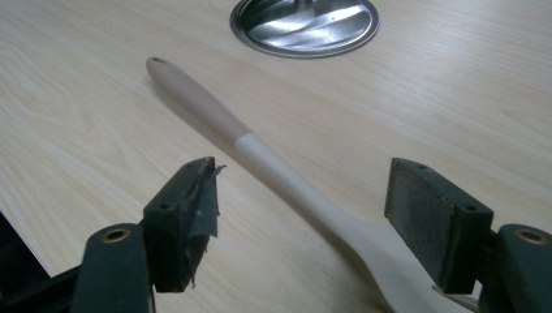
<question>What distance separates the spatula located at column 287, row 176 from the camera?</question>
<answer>16.6 centimeters</answer>
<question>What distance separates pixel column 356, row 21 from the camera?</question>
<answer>27.0 centimeters</answer>
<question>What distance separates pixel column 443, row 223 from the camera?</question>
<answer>7.2 centimeters</answer>
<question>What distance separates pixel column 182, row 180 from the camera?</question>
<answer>8.1 centimeters</answer>
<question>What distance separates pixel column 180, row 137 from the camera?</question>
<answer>19.4 centimeters</answer>
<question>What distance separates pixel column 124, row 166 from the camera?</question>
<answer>18.2 centimeters</answer>
